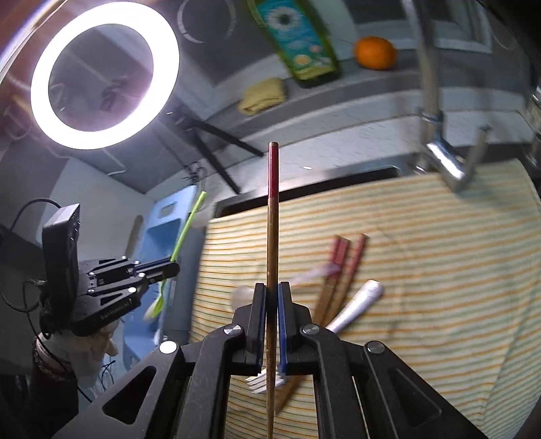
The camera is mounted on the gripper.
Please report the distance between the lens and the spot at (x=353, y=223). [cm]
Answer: around 22.7 cm
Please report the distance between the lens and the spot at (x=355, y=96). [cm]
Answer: around 27.5 cm
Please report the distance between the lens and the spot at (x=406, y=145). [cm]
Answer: around 26.0 cm
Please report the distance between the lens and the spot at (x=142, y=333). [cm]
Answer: around 35.6 cm
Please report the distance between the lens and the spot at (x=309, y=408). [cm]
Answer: around 16.6 cm
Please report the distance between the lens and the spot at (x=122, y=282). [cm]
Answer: around 17.0 cm
